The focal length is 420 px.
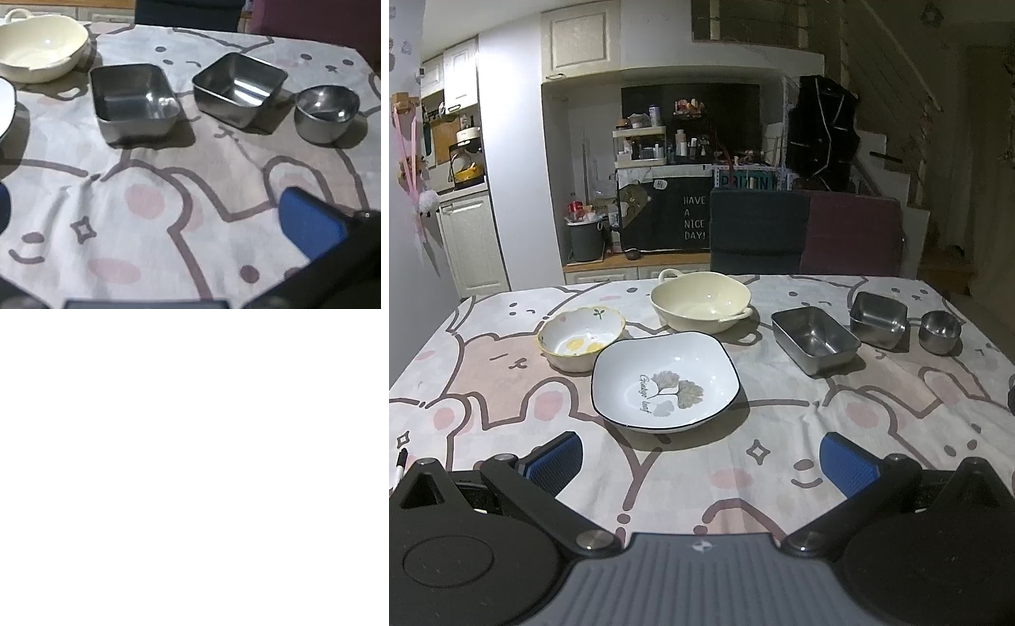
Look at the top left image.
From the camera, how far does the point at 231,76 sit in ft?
2.121

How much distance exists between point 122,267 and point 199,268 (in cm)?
7.3

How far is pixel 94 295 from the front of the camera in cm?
35.0

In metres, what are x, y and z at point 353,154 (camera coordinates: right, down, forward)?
(0.225, 0.005, 0.545)

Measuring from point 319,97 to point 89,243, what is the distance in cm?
38.9

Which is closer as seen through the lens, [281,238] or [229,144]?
[281,238]

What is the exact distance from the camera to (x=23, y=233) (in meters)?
0.391

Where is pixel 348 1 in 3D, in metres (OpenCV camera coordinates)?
(0.857, -0.776, 1.991)

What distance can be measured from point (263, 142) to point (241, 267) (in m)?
0.203

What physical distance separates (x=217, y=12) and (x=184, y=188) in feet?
3.403

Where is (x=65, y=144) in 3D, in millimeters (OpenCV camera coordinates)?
(-155, -10, 503)

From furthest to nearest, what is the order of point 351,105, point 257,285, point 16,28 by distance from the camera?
point 16,28
point 351,105
point 257,285

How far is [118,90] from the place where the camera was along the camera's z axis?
1.926 feet

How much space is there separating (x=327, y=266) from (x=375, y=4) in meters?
2.359

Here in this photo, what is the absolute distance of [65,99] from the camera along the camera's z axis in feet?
1.888

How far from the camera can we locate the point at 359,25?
6.873 feet

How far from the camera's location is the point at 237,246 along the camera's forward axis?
414 millimetres

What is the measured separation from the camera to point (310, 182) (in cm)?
49.6

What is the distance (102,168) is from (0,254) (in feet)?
0.524

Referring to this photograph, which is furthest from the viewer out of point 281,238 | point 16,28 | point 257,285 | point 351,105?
point 16,28

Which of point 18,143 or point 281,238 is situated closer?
point 281,238

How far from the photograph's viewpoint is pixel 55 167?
1.544 feet

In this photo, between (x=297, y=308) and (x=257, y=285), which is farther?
(x=257, y=285)
